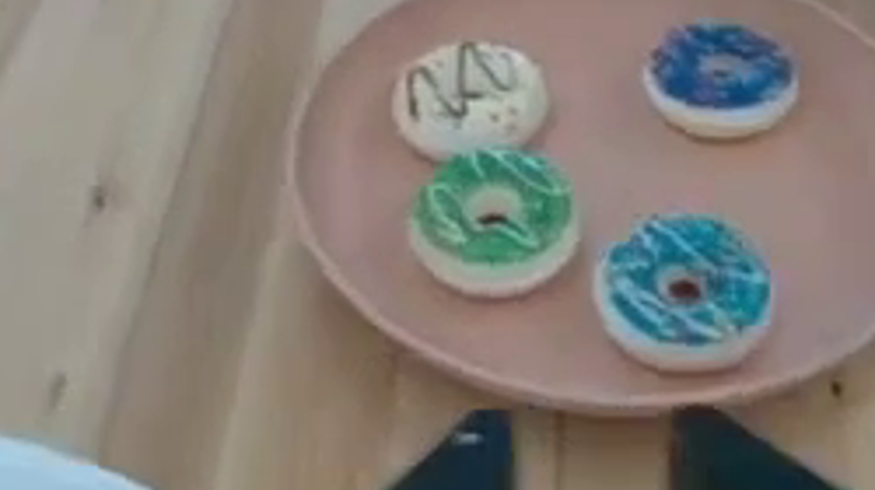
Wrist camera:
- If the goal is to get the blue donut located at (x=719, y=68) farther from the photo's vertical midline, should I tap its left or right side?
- left
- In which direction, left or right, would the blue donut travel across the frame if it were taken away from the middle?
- right
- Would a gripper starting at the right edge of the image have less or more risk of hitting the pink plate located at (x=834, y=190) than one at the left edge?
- more
